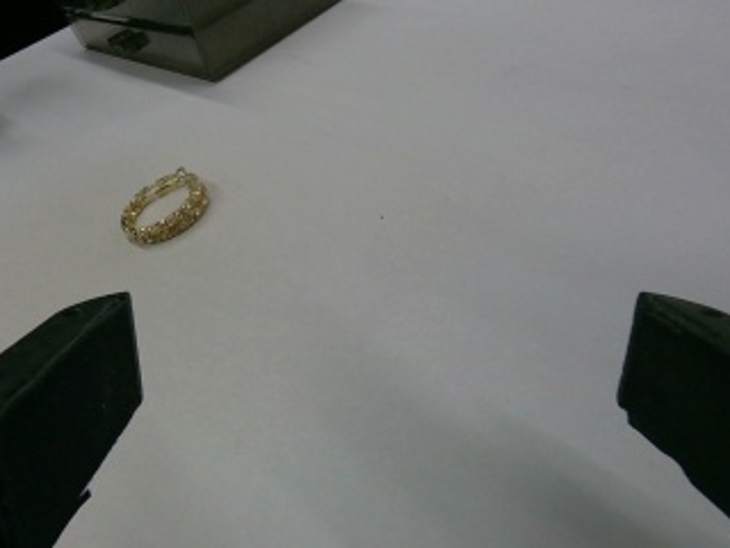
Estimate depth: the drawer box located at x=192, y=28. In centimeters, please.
I'd estimate 30.6cm.
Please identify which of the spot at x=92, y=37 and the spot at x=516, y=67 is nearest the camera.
Looks like the spot at x=516, y=67.
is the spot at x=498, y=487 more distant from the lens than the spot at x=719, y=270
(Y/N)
N
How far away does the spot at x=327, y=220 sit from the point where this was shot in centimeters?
Estimated at 21.0cm.
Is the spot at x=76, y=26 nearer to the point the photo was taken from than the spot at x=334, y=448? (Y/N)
N
